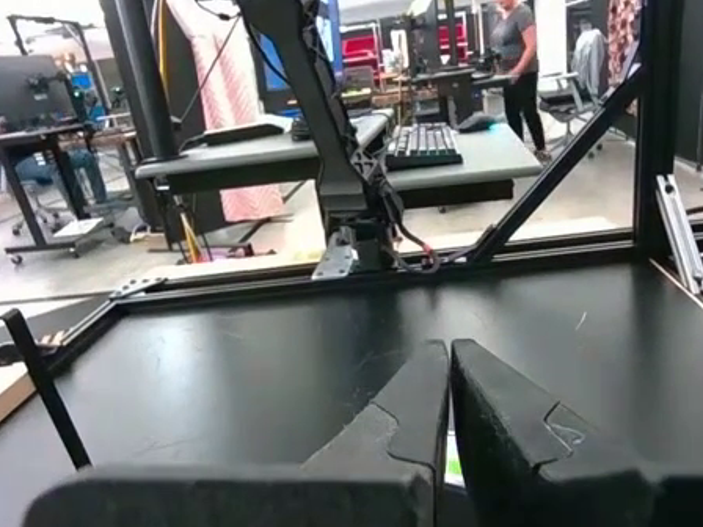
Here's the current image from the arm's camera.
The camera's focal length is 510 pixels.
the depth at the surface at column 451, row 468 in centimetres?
35.2 cm.

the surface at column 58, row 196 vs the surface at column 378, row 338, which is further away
The surface at column 58, row 196.

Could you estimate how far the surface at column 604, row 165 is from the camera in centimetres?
400.1 cm.

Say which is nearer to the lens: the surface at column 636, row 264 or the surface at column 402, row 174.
The surface at column 636, row 264.

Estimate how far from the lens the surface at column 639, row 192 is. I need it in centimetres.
59.8 cm.

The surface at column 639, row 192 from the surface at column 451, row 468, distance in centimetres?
44.4 cm.

